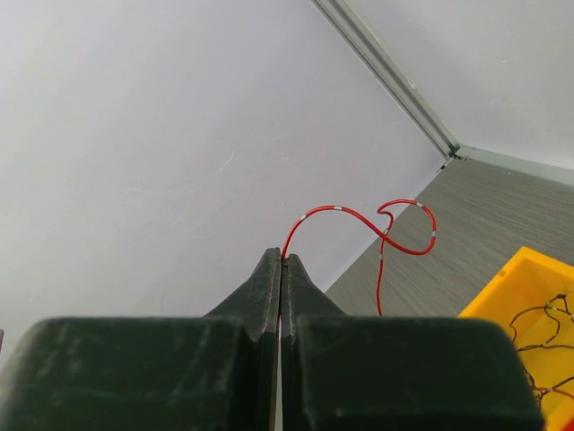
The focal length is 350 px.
What's the camera depth reading for the surface at (500, 191)?

19.8in.

How far is the surface at (298, 233) from where the picture was taken?

27.5in.

Would the surface at (92, 92) be farther from the viewpoint than the surface at (55, 295)? Write 1 for yes and 0 for no.

0

I'd like the distance from the camera to the surface at (265, 65).

23.0in.

Give me the direct distance from the surface at (298, 233) to the surface at (92, 92).

16.8in.

